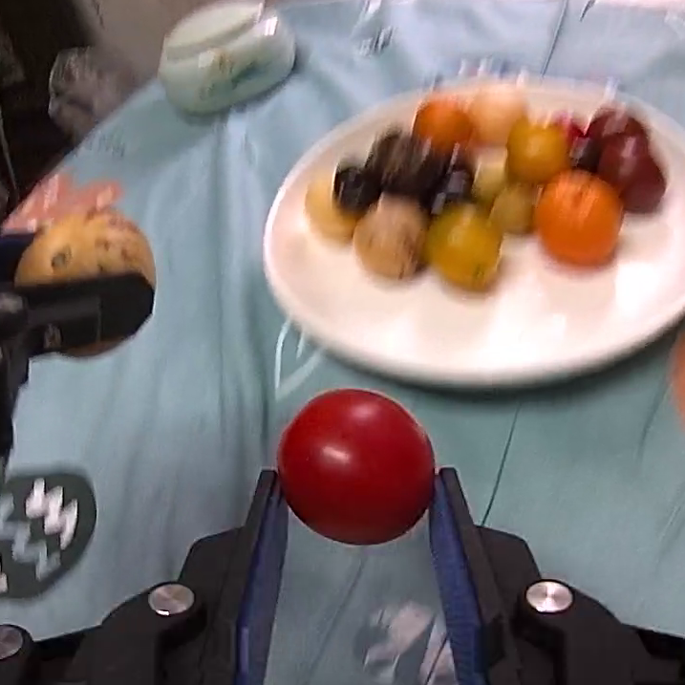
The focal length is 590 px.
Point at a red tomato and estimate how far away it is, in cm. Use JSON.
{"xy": [356, 466], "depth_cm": 10.8}
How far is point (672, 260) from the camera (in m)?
0.27
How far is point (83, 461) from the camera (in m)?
0.29
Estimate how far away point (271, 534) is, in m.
0.10
